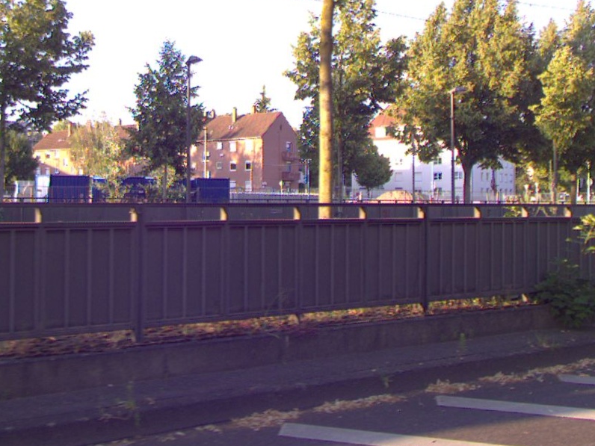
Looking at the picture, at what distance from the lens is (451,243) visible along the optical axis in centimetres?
714

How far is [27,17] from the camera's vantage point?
48.6 feet

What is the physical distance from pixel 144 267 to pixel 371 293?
2216 millimetres

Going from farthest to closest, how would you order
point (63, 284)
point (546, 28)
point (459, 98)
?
point (546, 28)
point (459, 98)
point (63, 284)

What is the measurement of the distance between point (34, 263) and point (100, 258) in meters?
0.47

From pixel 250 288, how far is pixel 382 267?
4.57 ft

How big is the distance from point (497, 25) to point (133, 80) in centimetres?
2074

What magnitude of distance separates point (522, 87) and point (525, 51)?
3264 millimetres

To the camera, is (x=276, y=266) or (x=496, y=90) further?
(x=496, y=90)

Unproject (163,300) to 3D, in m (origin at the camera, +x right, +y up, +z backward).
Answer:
(-0.98, -0.54, -5.30)

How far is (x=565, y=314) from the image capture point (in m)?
7.76

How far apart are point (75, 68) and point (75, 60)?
10.9 inches

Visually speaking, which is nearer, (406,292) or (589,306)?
(406,292)

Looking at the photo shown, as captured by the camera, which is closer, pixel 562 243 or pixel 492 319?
pixel 492 319

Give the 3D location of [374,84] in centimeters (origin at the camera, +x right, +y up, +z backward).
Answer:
(216, 387, -2153)

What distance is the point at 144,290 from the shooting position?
5234mm

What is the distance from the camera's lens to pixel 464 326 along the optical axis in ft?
23.1

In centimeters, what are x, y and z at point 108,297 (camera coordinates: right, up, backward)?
(-131, -50, -501)

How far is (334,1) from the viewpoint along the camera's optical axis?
22.2 feet

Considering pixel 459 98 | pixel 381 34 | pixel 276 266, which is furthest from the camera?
pixel 459 98

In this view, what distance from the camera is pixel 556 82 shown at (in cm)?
2885

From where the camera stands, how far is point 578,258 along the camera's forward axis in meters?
8.37

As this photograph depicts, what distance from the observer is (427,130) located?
4108cm
